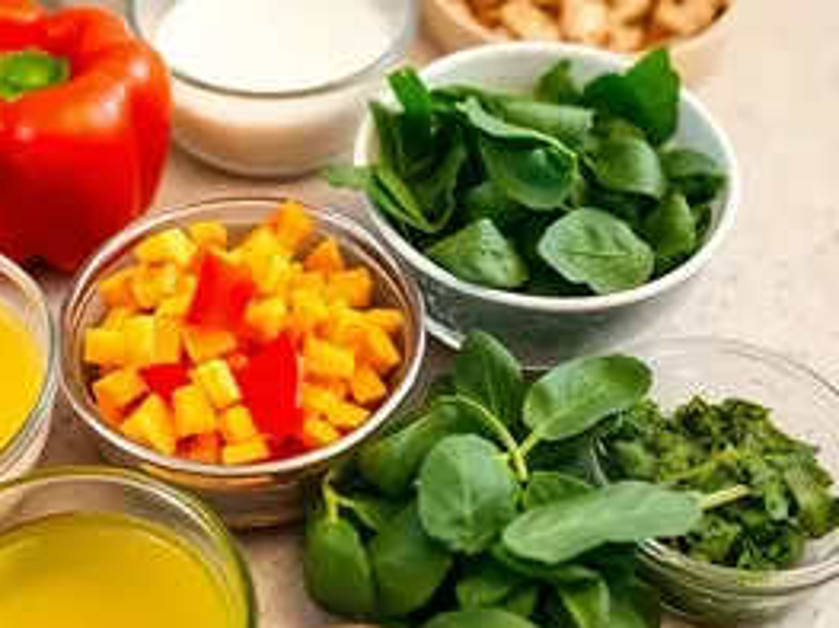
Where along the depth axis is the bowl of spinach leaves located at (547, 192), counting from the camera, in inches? 32.2 in from the camera.
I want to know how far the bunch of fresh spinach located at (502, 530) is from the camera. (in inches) Approximately 29.5 in.
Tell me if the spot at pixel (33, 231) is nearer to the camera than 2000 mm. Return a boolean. True
